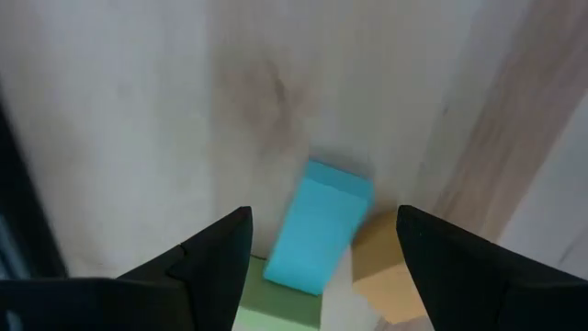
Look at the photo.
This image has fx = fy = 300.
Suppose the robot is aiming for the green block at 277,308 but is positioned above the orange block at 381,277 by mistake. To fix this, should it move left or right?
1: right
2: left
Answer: 2
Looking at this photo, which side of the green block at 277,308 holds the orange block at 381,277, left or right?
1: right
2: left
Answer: 1
